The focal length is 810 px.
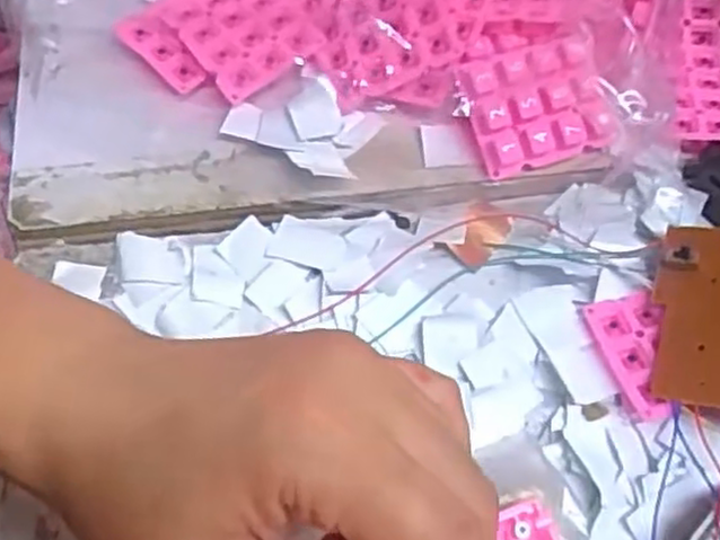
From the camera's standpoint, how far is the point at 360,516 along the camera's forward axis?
0.575 ft

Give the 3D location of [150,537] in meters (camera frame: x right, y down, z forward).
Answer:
(-0.048, 0.061, 0.187)

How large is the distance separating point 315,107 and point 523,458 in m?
0.16

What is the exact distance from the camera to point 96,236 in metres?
0.32

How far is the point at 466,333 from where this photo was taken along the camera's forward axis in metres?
0.30

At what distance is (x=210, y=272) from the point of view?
324 millimetres

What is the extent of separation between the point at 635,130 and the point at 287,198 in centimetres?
14.8

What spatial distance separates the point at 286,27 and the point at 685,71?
0.18 m

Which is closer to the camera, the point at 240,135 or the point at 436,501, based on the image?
the point at 436,501

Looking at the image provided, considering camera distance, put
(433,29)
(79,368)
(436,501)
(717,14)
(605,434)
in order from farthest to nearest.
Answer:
(717,14) → (433,29) → (605,434) → (79,368) → (436,501)

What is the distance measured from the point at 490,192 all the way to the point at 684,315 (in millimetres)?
91

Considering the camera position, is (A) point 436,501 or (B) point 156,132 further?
(B) point 156,132

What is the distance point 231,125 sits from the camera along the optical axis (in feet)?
1.10

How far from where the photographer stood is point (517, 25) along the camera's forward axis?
0.35 metres

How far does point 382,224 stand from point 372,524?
177 mm

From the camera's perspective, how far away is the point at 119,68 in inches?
14.16

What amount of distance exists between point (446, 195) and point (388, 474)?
0.587 feet

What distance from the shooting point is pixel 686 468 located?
28.3 cm

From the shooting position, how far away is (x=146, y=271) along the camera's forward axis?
32.2cm

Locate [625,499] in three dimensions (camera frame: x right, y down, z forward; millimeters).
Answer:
(90, 78, 275)

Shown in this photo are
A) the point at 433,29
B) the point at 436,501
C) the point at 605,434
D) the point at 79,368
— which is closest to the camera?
the point at 436,501

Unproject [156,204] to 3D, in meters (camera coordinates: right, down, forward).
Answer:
(-0.082, -0.026, 0.325)

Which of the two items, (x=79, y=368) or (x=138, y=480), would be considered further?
(x=79, y=368)
